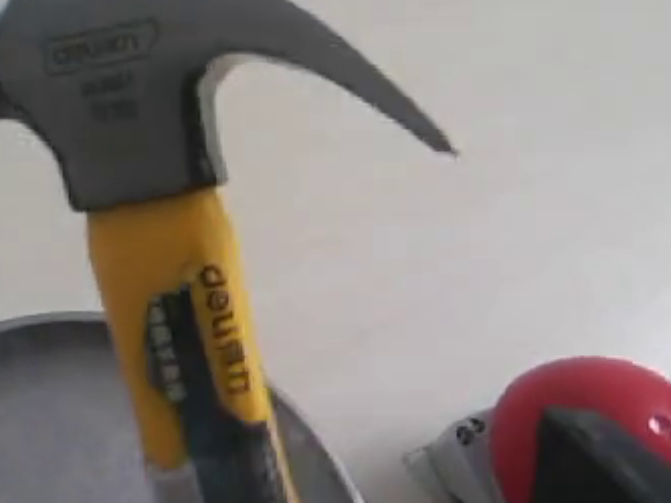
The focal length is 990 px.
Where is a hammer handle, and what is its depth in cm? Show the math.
Pixel: (166, 257)
Opposite edges: (155, 494), (285, 460)
Apparent size = √((285 - 155)² + (494 - 460)²) = 134 px
Actual size ≈ 2.2 cm
Depth = focal length · actual size / apparent size = 990 · 2.2 / 134 = 16.3 cm
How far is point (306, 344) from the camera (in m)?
0.424
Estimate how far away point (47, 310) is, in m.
0.398
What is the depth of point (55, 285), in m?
0.407
